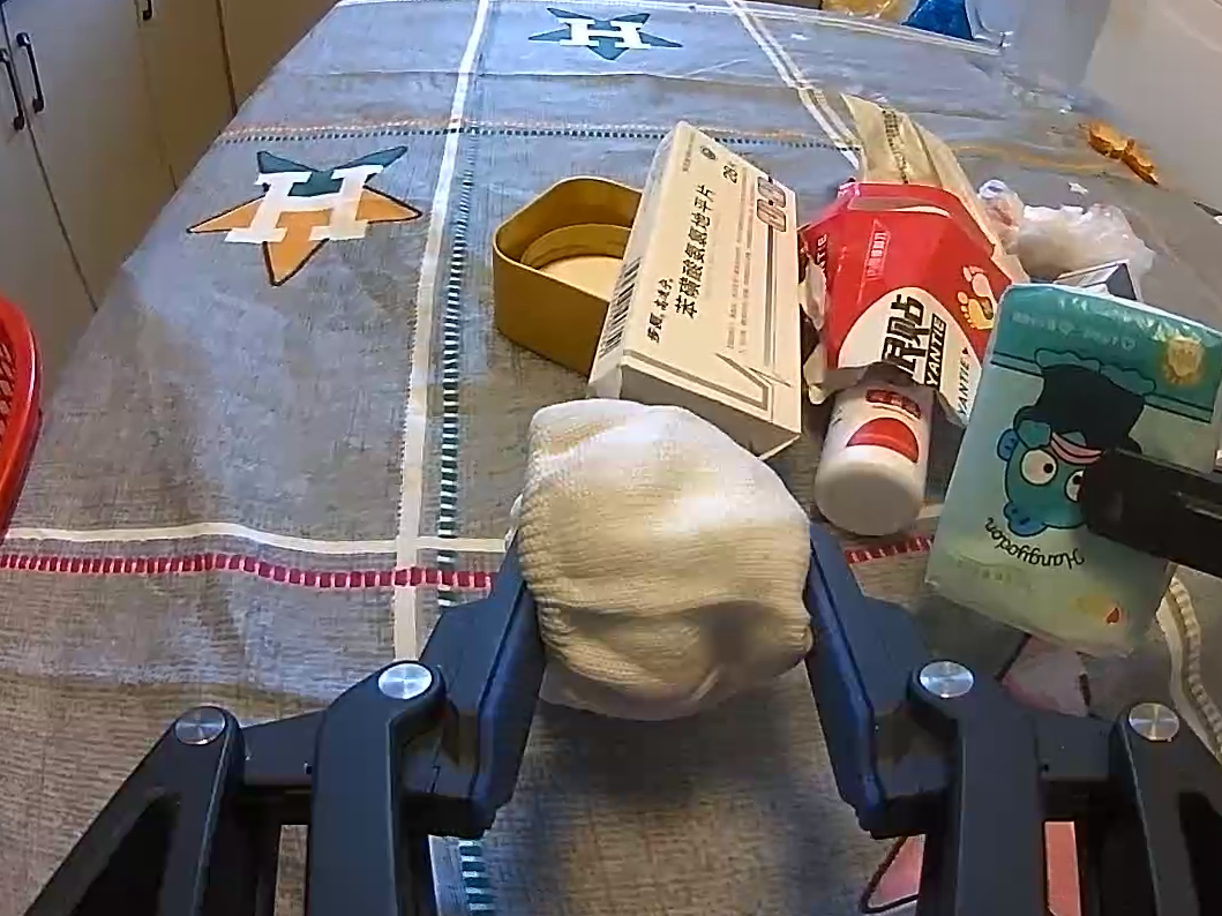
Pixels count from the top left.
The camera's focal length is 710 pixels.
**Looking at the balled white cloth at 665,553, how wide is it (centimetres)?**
About 4.2cm.

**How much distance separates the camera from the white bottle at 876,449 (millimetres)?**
About 177mm from the camera.

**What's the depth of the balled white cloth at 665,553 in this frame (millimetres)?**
Around 96mm.

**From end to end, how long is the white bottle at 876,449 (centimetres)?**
My estimate is 4.3cm.

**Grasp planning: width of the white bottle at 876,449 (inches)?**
Around 1.1in across.

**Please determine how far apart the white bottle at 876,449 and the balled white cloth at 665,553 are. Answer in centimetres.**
9.7cm

